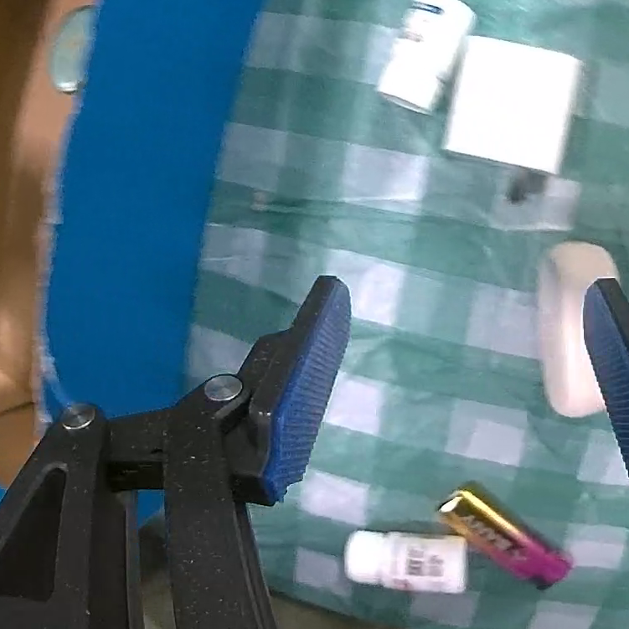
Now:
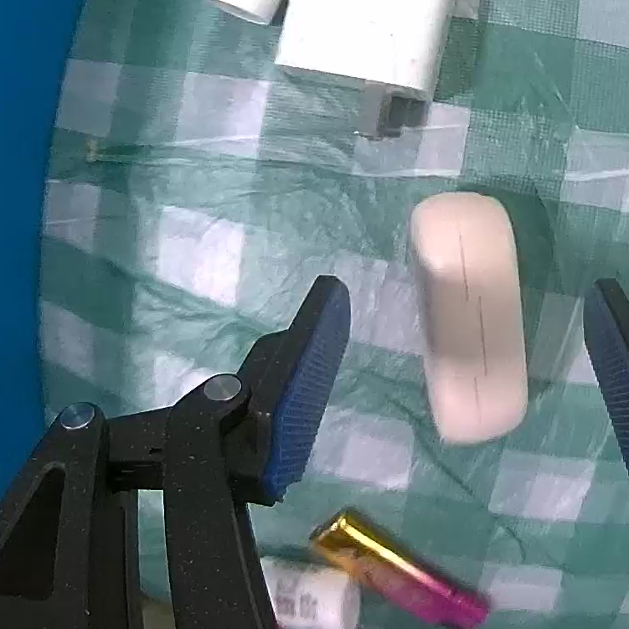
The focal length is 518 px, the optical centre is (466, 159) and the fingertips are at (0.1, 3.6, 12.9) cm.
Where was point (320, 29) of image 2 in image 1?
[483, 127]
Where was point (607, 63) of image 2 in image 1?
out of view
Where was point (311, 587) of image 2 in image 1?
[437, 550]
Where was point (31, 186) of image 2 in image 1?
[193, 226]
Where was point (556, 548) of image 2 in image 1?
[626, 510]
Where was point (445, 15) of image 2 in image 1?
[569, 119]
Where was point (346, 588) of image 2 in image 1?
[462, 550]
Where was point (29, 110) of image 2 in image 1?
[197, 164]
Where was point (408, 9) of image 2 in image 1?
[546, 115]
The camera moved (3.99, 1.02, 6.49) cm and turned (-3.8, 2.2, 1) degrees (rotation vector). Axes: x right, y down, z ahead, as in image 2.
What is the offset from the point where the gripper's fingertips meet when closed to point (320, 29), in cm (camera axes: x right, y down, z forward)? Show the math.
In image 1: (483, 127)
Lens distortion: small
Without the rotation = (483, 127) rotated by (3.8, -2.2, -1) degrees = (462, 92)
Disparity in x = 462 − 320 = 142 px
Pixels from centre = 462 − 466 = -4 px
Depth = (focal length × move right − pixels from centre × move ahead) ÷ disparity = (518 × 3.99 − (-4) × 6.49) ÷ 142 = (2066.82 − (-25.96)) ÷ 142 = 2092.78 ÷ 142 = 14.7 cm
Right of the camera ≈ -4.4 cm
Down from the camera ≈ -3.9 cm
Offset = (right, down, depth) − fingertips = (-4.4, -3.9, 14.7) − (0.1, 3.6, 12.9) = (-4.5, -7.5, 1.8) cm
Between the fingers? no
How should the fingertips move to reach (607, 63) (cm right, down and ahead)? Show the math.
In image 1: out of view, so can't triangulate
Depth ≈ 16.4 cm
Right of the camera ≈ 4.7 cm
Down from the camera ≈ -3.2 cm
Offset = (right, down, depth) − fingertips = (4.7, -3.2, 16.4) − (0.1, 3.6, 12.9) = (4.6, -6.8, 3.5) cm
Between the fingers? no
